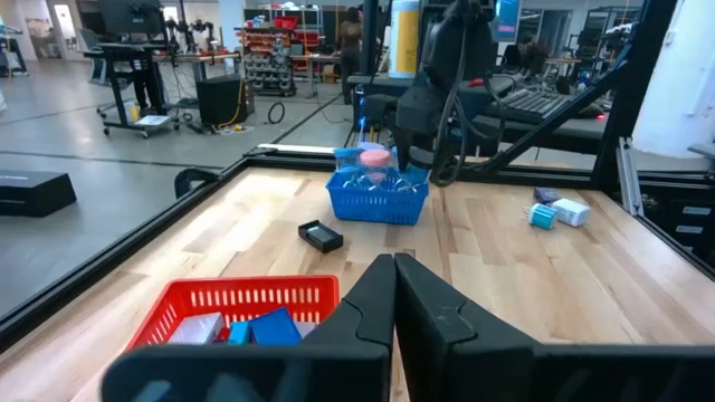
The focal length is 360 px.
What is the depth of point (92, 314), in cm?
36.2
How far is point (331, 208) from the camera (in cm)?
59.8
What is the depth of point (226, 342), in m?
0.31
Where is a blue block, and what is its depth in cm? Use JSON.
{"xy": [274, 329], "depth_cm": 30.4}
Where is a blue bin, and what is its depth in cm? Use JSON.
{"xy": [381, 206], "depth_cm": 54.4}
